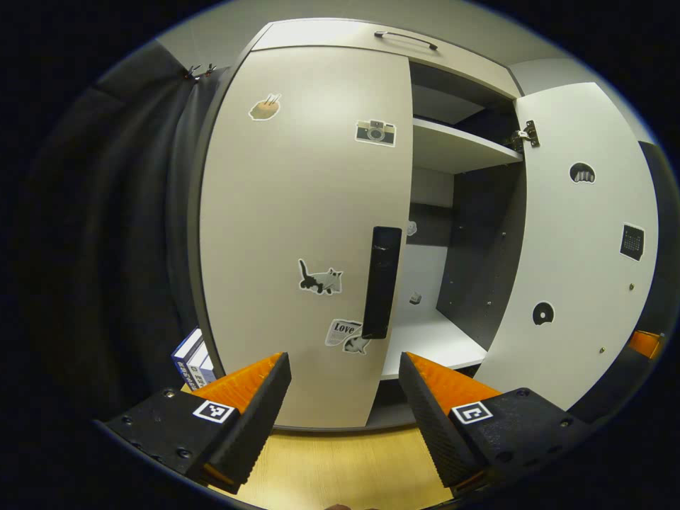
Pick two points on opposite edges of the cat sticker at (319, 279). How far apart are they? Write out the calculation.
True size ≈ 5.0 cm
Edge pixels: (300, 273), (341, 286)
Size in pixels = √((341 − 300)² + (286 − 273)²) = 43 px
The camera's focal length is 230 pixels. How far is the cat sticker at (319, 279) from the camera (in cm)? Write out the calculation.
Depth = focal length × true size / size in pixels = 230 × 5.0 / 43 = 26.7 cm
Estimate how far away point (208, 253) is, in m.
0.234
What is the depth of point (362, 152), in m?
0.230
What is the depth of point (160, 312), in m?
0.534
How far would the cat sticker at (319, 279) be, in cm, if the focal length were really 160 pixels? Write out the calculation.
Depth = focal length × true size / size in pixels = 160 × 5.0 / 43 = 18.6 cm
